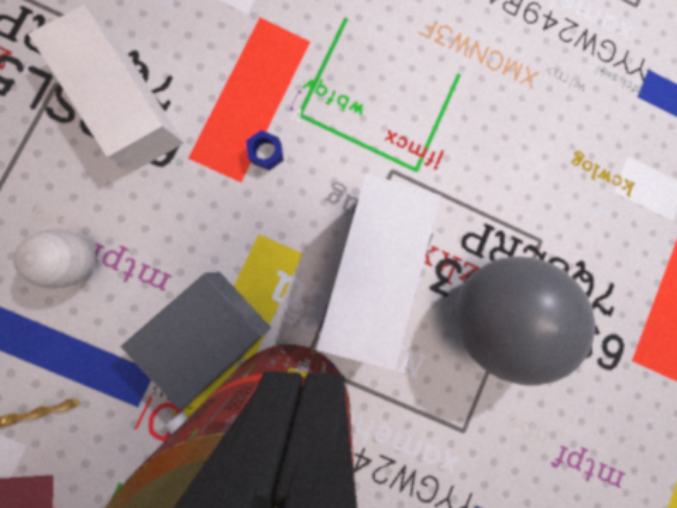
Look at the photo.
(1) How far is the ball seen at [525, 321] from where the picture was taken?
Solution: about 13.6cm
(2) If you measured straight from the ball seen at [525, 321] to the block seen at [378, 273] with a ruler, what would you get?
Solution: about 6.8cm
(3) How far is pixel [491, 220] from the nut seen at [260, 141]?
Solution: about 15.3cm
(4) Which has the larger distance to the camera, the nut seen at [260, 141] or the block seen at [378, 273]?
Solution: the nut
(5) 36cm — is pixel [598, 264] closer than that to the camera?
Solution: yes
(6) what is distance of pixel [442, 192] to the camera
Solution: about 20.1cm
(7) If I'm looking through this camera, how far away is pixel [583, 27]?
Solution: about 20.2cm
